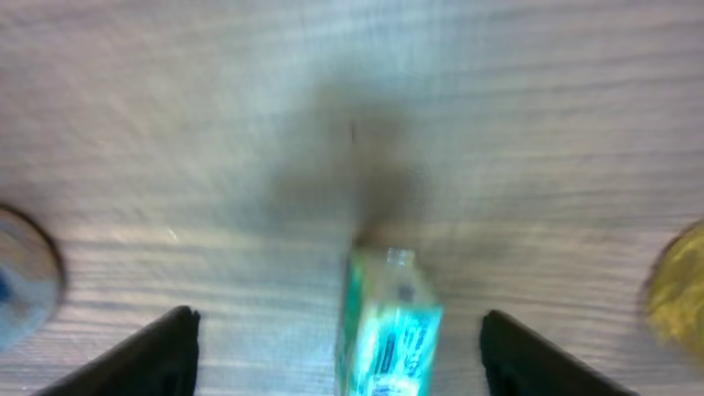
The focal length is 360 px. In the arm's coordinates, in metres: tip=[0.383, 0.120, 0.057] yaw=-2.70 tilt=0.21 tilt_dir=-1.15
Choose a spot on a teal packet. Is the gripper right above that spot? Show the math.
Teal packet: at (392, 314)
Spot straight below the gripper: (348, 244)
Gap right in the image ≈ 0.013 m
Gap up in the image ≈ -0.003 m
Image right, in the arm's axes = (cos(yaw), sin(yaw)) = (cos(-2.70), sin(-2.70)) = (-0.904, -0.427)
Image up, in the arm's axes = (-sin(yaw), cos(yaw)) = (0.427, -0.904)
Move = gap right * image right + gap up * image up = 0.013 * (-0.904, -0.427) + (-0.003) * (0.427, -0.904) = (-0.013, -0.003) m
New position = tip + move = (0.383, 0.120) + (-0.013, -0.003) = (0.370, 0.117) m
Length of the move = sqrt((-0.013)^2 + (-0.003)^2) = 0.013 m
Lined up (within 0.02 m)? 0.013 < 0.02, so yes
